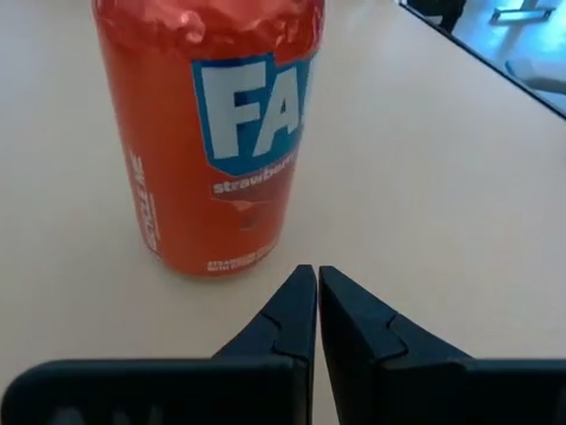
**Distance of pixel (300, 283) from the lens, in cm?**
9.2 centimetres

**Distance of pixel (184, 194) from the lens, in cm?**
13.0 centimetres

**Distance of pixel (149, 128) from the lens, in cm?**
11.3 centimetres

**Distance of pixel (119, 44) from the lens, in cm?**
9.4 centimetres

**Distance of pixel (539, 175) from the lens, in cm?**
26.5 centimetres

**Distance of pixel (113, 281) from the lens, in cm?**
16.6 centimetres

